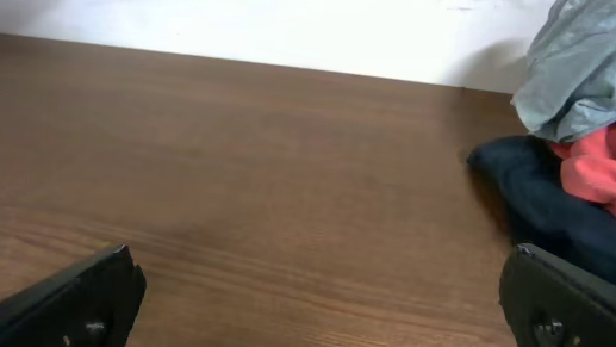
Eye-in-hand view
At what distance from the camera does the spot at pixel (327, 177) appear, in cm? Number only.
40.4
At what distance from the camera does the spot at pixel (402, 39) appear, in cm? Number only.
56.4
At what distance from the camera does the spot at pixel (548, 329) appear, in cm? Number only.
8.1
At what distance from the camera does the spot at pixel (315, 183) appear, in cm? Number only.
39.6
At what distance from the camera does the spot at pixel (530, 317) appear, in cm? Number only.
8.4
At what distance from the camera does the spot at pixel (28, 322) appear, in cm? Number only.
6.5
